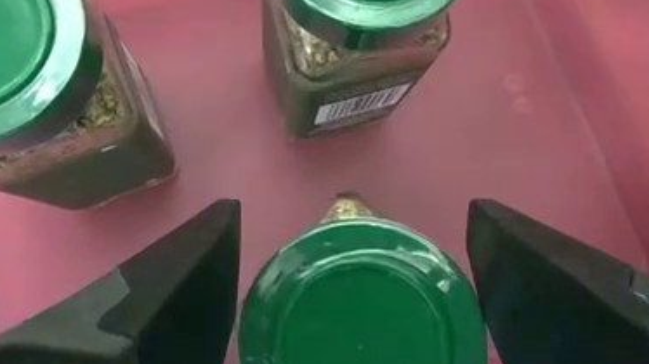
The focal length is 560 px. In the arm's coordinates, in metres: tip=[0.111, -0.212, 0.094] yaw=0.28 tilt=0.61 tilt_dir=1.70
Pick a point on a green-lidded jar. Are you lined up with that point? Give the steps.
Green-lidded jar: pixel (361, 337)
Spot straight below the gripper: (356, 221)
Error right in the image ≈ -0.003 m
Error up in the image ≈ -0.019 m
Image right, in the arm's axes = (cos(yaw), sin(yaw)) = (cos(0.28), sin(0.28)) = (0.961, 0.276)
Image up, in the arm's axes = (-sin(yaw), cos(yaw)) = (-0.276, 0.961)
Move = error right × image right + error up × image up = -0.003 × (0.961, 0.276) + (-0.019) × (-0.276, 0.961) = (0.002, -0.019) m
New position = tip + move = (0.111, -0.212) + (0.002, -0.019) = (0.113, -0.231) m
Distance to move = √(0.002² + (-0.019)²) = 0.019 m
Lined up (within 0.02 m)? 0.019 < 0.02, so yes
